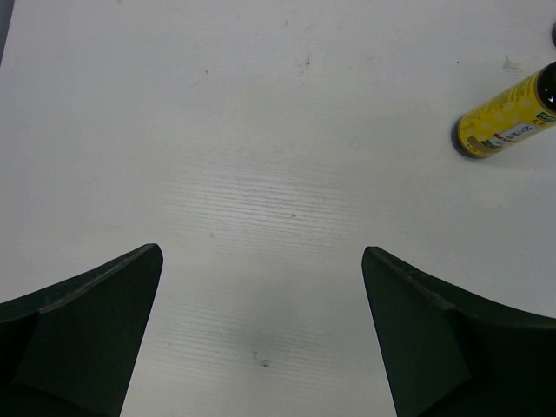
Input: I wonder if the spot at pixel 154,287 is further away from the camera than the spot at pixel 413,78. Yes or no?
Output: no
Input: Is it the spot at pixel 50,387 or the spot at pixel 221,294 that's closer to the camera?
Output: Going with the spot at pixel 50,387.
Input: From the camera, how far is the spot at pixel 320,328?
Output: Roughly 29.1 centimeters.
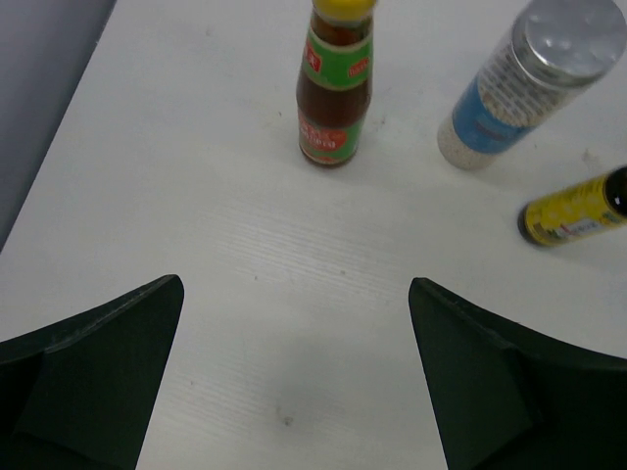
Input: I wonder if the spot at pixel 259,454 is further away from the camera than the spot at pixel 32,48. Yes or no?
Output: no
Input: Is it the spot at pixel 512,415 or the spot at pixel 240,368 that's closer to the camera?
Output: Going with the spot at pixel 512,415.
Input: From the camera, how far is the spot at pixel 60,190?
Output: Roughly 33.9 centimeters.
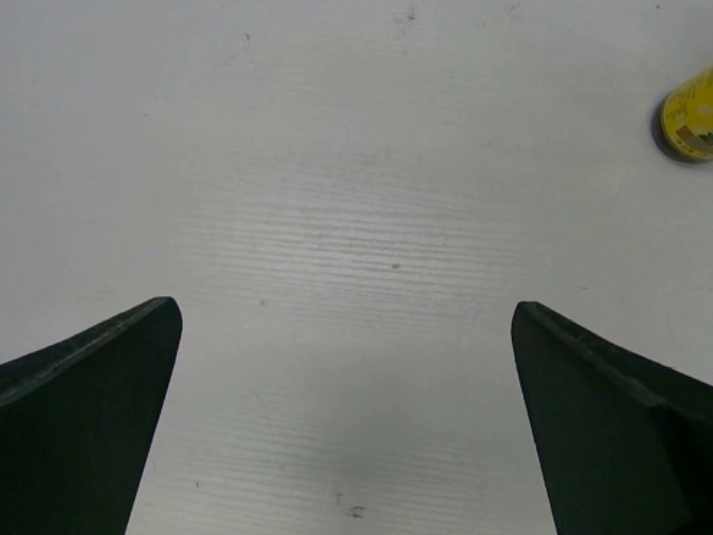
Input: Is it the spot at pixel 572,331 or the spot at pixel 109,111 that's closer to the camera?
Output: Going with the spot at pixel 572,331.
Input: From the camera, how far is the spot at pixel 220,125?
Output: Roughly 31.3 centimeters.
